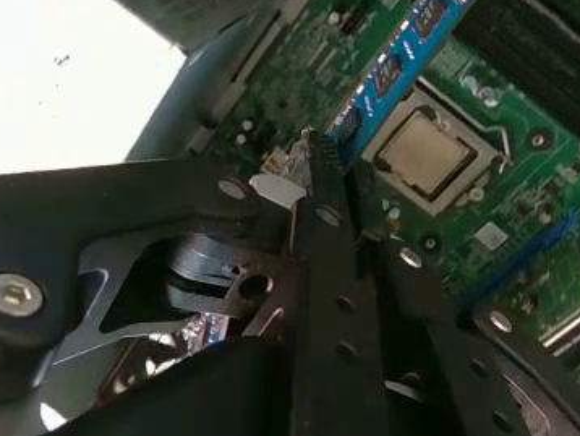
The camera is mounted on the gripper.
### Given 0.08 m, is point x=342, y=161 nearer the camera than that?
no

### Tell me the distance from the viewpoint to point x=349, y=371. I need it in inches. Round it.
about 3 in

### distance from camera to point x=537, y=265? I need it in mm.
about 307 mm

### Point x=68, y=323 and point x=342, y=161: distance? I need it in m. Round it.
about 0.09 m

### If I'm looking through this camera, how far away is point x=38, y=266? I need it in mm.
about 80 mm

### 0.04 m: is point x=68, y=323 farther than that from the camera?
yes

